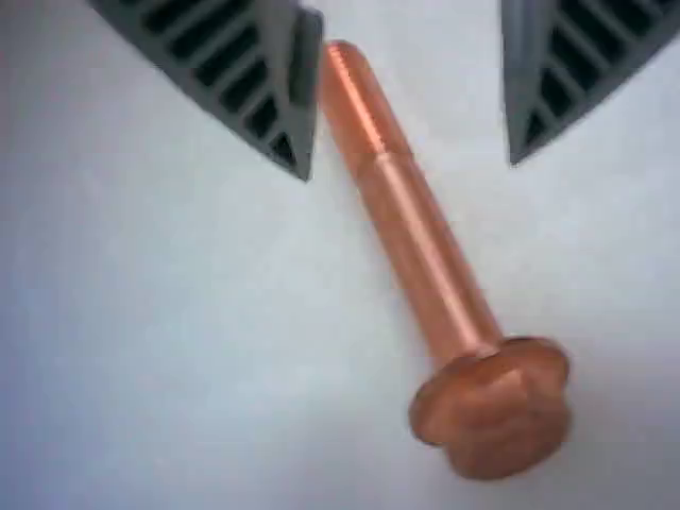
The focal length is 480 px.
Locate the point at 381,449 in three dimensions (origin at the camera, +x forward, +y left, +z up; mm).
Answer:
(173, -15, -70)

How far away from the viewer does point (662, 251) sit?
14.0 centimetres

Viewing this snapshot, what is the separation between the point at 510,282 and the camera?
144 millimetres

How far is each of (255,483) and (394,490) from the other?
0.053 metres

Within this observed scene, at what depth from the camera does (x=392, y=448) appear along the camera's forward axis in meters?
0.173

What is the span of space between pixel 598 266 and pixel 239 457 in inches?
5.42

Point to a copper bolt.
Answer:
(425, 250)

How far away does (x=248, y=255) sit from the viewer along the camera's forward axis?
14.3cm

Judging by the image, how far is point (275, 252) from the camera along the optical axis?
14.2 cm

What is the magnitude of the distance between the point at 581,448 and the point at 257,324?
0.402ft

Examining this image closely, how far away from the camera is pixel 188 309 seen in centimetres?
15.1

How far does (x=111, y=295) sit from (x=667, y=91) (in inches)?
6.55

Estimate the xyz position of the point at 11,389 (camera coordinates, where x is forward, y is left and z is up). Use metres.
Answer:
(0.168, 0.115, -0.047)

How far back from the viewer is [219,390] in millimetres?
164

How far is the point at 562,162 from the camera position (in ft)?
0.424

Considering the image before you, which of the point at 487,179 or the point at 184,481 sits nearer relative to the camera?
the point at 487,179
